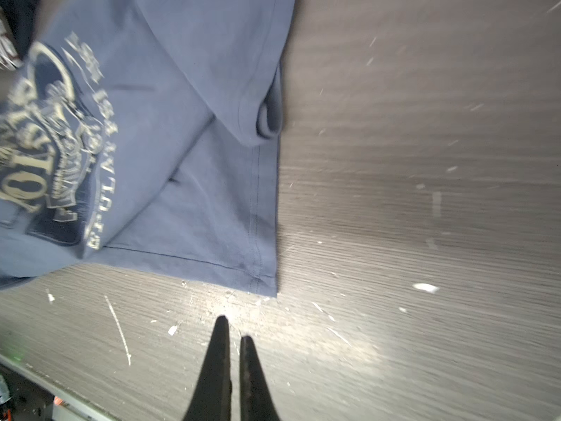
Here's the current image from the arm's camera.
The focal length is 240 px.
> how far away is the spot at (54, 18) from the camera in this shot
Maybe 241 mm.
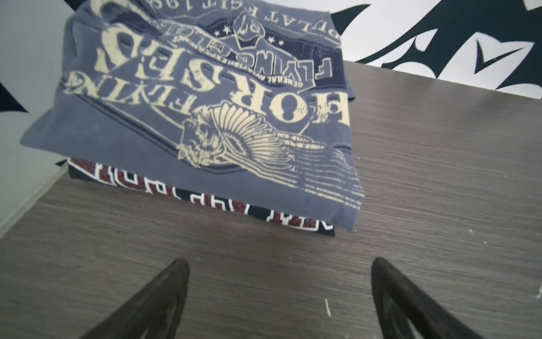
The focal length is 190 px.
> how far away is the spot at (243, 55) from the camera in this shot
Maybe 190 mm.
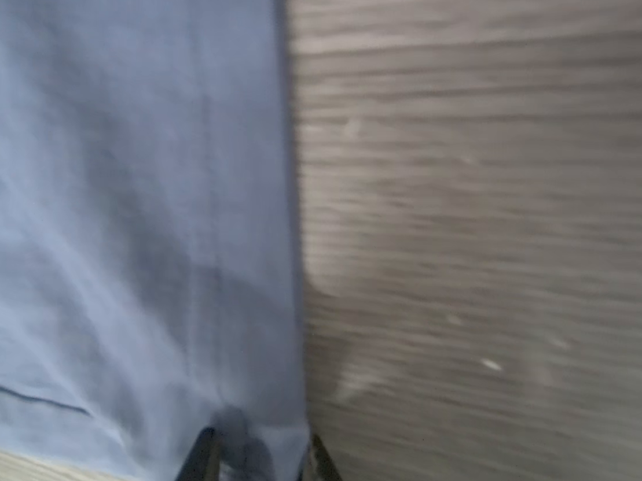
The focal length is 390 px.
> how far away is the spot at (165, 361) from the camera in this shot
Maybe 92 mm.
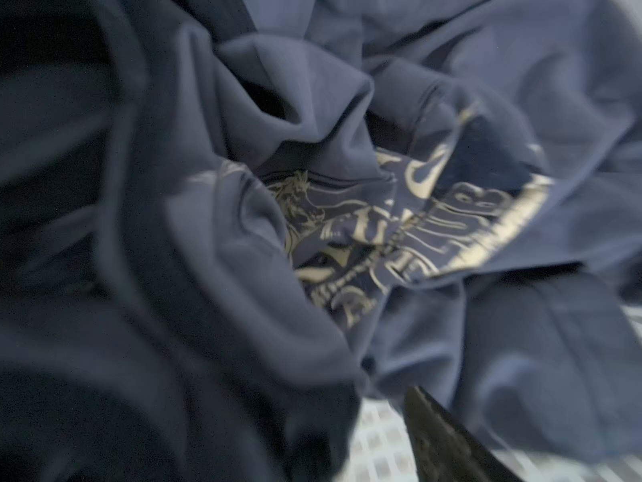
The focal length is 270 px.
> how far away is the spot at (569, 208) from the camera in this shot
Maybe 124 mm.
